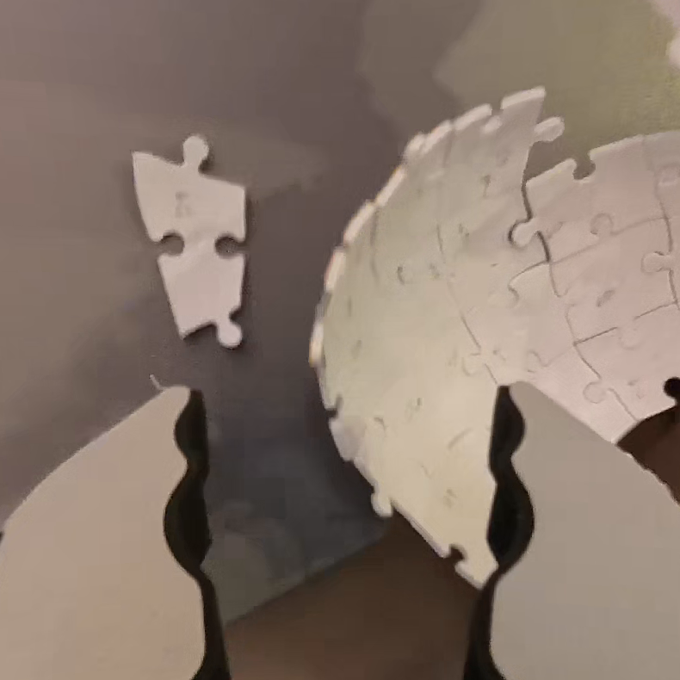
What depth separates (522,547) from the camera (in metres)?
0.09

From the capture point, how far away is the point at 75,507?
9.3 centimetres

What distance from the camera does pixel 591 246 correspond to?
18.5 centimetres

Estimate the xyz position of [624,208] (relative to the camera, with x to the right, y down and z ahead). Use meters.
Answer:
(0.072, -0.031, 0.180)

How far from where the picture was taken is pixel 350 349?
0.496 ft

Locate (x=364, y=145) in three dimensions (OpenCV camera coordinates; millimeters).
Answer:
(7, -46, 180)

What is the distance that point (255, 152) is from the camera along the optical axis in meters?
0.17

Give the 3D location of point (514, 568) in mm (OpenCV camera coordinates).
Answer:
(21, 28, 81)

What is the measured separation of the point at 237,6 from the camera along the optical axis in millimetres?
170

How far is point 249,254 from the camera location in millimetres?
174

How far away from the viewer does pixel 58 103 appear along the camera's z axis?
0.16 metres

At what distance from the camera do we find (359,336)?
15.4 centimetres
